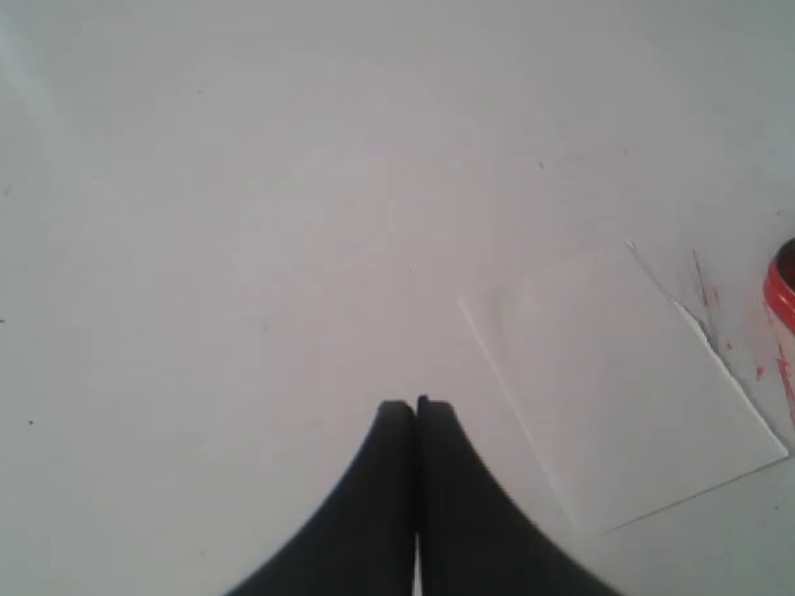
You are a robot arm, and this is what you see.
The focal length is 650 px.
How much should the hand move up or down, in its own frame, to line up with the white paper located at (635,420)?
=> down 3.9 inches
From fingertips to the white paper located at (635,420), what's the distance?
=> 8.6 inches
